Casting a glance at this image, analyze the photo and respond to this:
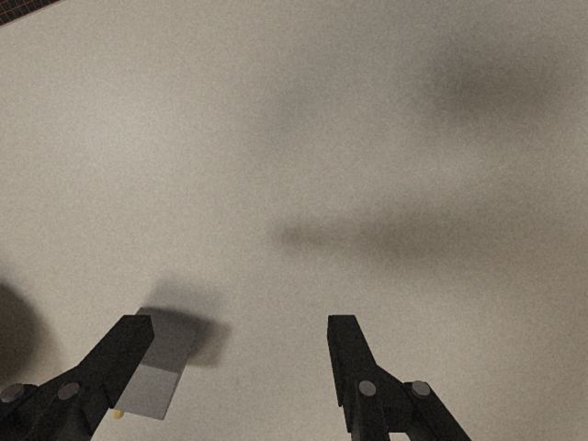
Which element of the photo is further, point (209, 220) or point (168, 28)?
point (209, 220)

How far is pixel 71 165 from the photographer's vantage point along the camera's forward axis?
0.583 feet

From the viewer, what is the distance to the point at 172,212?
0.190 metres

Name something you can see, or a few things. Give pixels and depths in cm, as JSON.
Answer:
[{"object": "cube", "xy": [159, 367], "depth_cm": 17.7}]

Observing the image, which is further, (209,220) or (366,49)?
(209,220)

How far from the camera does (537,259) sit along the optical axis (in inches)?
8.31

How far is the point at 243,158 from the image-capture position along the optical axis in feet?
0.588

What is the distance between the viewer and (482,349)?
0.787 ft

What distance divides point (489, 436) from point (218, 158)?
14.36 inches

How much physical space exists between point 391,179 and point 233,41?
126 mm

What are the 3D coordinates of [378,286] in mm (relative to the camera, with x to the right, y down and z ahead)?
(64, 50, 215)

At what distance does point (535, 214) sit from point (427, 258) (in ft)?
0.259

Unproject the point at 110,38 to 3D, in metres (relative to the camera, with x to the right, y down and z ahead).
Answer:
(-0.101, -0.101, 0.155)

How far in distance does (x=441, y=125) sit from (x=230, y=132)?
0.433ft

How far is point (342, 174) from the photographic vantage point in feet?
0.606

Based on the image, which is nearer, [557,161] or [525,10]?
[525,10]

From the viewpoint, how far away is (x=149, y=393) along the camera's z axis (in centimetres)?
18.3

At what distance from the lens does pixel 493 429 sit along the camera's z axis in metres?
0.275
